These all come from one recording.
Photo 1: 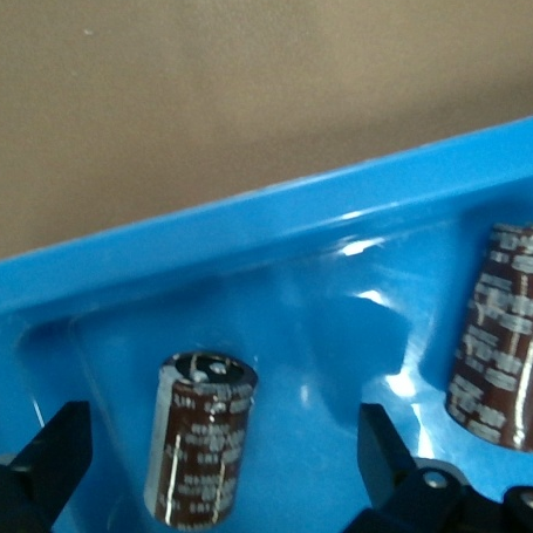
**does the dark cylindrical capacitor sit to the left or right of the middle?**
Right.

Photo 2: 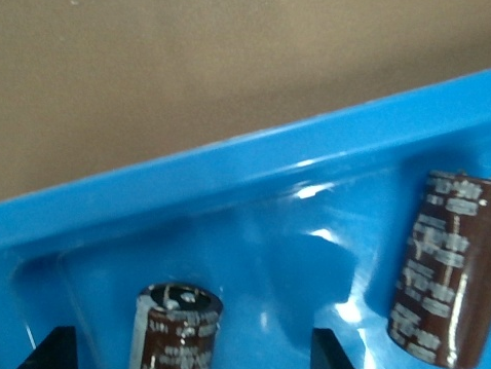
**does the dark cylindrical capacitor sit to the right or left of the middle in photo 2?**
Right.

